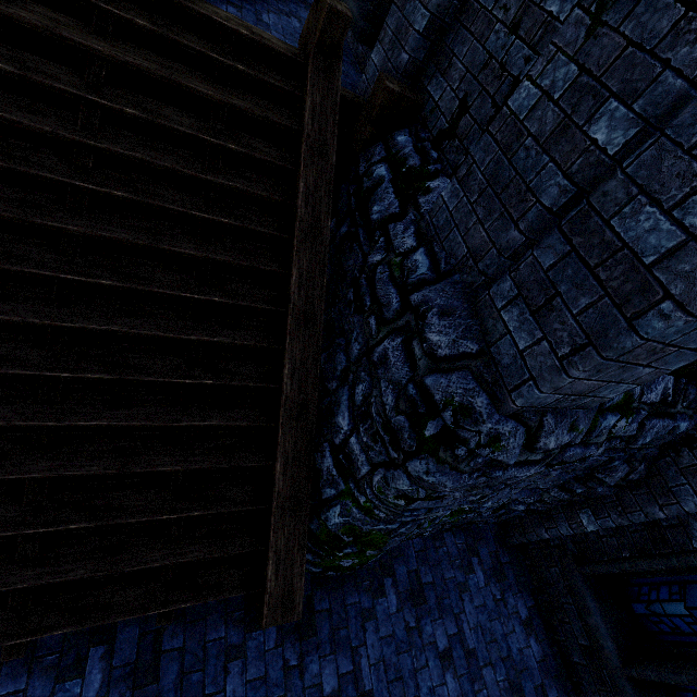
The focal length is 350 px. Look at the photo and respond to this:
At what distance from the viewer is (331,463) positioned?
10.8 ft

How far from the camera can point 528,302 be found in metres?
2.13

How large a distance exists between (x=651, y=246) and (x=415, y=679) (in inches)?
190

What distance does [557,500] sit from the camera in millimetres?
4555

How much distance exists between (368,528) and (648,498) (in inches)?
128

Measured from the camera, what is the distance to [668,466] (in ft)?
12.4

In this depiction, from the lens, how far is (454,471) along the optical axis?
7.97 feet

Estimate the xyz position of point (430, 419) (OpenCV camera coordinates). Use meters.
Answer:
(0.60, 0.52, 2.54)

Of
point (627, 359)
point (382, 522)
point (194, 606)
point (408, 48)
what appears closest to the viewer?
point (627, 359)

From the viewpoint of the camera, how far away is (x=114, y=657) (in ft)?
9.93

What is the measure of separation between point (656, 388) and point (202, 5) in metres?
5.56

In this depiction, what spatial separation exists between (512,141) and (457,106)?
1.33 metres

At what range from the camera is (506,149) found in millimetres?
2395

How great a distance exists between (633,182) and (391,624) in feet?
15.8

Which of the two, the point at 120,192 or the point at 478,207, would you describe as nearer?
the point at 478,207

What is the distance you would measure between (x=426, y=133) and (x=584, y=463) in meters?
3.77

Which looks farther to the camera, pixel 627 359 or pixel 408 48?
pixel 408 48

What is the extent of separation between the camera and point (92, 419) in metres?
2.80

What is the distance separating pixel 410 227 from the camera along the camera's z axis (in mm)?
3180

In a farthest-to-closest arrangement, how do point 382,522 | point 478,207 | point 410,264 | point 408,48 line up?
point 408,48 > point 382,522 > point 410,264 > point 478,207

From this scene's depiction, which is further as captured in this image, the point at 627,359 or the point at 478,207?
the point at 478,207

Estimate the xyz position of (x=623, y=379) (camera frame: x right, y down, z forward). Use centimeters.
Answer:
(163, 18, 206)

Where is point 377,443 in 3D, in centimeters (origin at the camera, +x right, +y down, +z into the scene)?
(24, 80, 291)
